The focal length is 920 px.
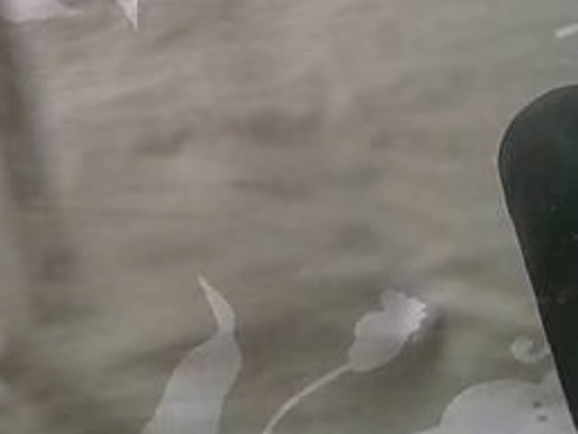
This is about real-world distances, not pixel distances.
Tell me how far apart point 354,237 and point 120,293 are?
0.235 ft

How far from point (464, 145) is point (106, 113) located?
0.381 ft

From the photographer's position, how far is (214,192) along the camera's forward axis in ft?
0.933

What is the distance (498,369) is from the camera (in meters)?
0.261

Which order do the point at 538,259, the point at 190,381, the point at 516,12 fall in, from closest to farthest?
1. the point at 538,259
2. the point at 190,381
3. the point at 516,12

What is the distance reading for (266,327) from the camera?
10.46 inches

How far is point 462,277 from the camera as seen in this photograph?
0.271 m

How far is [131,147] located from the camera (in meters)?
0.293

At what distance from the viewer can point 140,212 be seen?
0.282 meters

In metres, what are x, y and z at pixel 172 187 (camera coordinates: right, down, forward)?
(-0.038, -0.009, 0.285)

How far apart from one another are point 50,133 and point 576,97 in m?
0.225

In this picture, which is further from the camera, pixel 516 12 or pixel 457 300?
pixel 516 12

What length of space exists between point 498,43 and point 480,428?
0.124 metres

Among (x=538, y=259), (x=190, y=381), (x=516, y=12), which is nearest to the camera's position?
(x=538, y=259)

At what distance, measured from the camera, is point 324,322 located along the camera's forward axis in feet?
0.872

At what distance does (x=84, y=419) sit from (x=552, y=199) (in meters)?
0.192

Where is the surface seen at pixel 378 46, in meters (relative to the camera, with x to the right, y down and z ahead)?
(0.029, -0.058, 0.307)

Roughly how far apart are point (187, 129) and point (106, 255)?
0.050 meters

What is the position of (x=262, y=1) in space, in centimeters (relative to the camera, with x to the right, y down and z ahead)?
(-1.0, -7.7, 31.9)

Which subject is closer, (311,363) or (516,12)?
(311,363)

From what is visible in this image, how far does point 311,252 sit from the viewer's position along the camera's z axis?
275mm

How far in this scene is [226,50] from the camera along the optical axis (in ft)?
1.016
